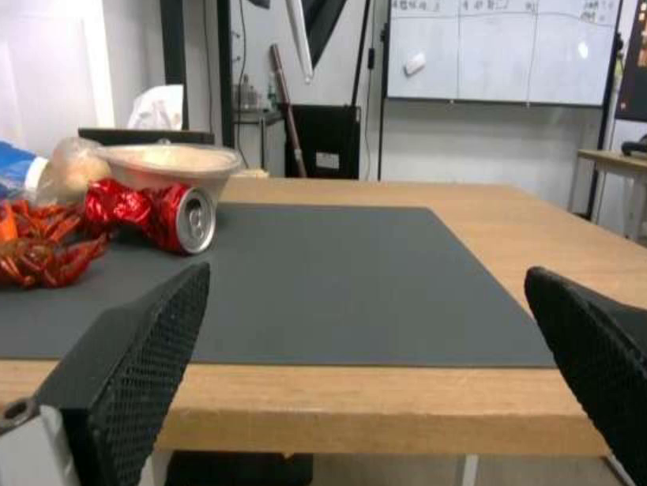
At what distance from the camera does point 46,52 appear? In metres, please. Reply in plain English.
Approximately 0.760 m.
Quick one: how much further out is point 278,169 than point 264,333? In metres, please. Reply in plain English.
By about 2.406 m.
What's the z-distance of point 527,67 from the camera? In metres, please. Reply in plain English.
Approximately 2.449 m.
Could you tell me how far apart point 431,107 and point 278,169 really are? In metres, please. Reply in plain English.
Around 1.194 m, point to point.
How much distance separates the camera from point 263,477? In metres, please. Reply in plain English.
It's about 1.087 m away.
Quick one: how much further out is point 431,107 than point 387,483? In metres, please. Reply in plain English.
The gap is 1.698 m.
